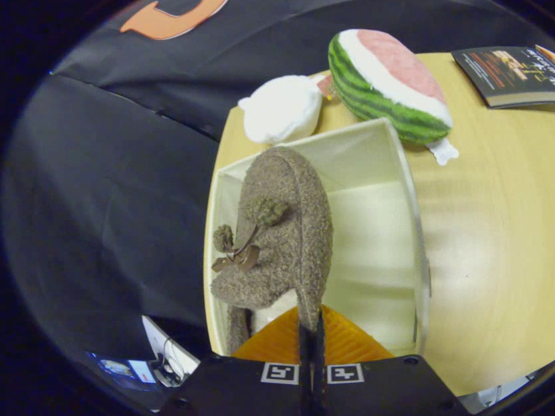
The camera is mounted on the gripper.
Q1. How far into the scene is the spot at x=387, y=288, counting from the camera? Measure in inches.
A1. about 9.0 inches

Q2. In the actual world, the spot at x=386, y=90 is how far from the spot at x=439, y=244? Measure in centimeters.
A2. about 23.5 centimeters

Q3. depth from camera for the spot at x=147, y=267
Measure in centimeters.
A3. about 79.5 centimeters

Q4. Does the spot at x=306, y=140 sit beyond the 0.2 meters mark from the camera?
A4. no

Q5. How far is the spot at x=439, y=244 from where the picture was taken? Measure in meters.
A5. about 0.215 meters

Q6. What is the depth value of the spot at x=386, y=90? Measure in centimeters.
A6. about 18.9 centimeters

